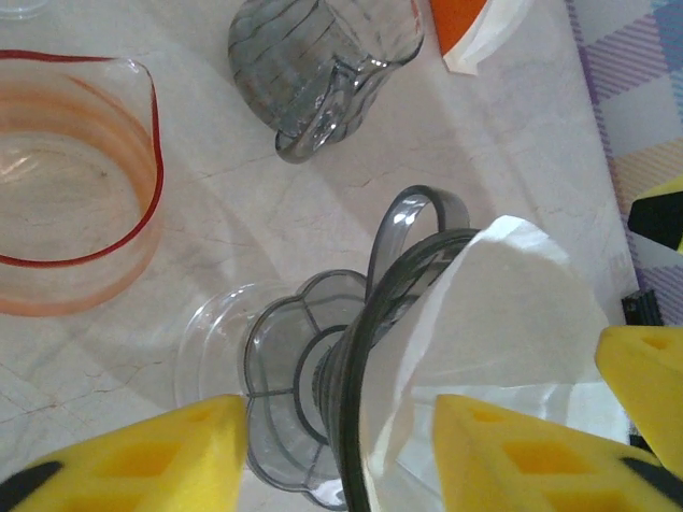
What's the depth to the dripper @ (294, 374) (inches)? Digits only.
6.5

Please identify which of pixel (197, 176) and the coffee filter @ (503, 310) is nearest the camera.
coffee filter @ (503, 310)

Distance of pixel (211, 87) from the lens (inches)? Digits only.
10.6

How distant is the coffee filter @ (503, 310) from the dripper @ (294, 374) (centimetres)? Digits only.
8.2

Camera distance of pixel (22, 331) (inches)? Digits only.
7.8

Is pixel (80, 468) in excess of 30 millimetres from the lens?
Yep.

